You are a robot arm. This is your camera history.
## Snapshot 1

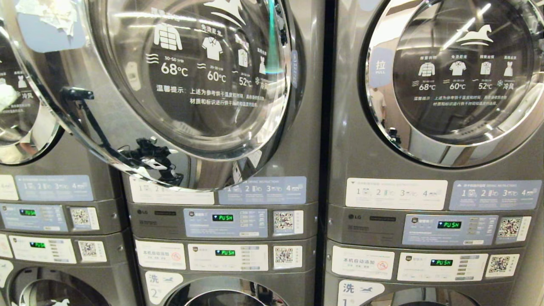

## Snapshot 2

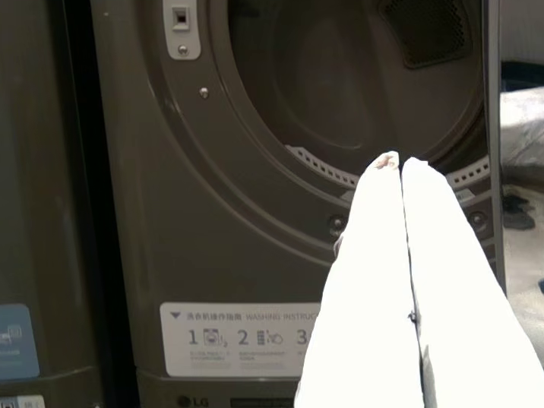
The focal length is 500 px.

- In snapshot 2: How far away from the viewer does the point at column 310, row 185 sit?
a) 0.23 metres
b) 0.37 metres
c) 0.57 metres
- c)
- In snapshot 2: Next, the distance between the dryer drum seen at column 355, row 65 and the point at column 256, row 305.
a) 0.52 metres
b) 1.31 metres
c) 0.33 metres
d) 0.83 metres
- c)
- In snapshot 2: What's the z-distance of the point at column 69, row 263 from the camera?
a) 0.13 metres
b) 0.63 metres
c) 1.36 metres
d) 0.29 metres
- b)
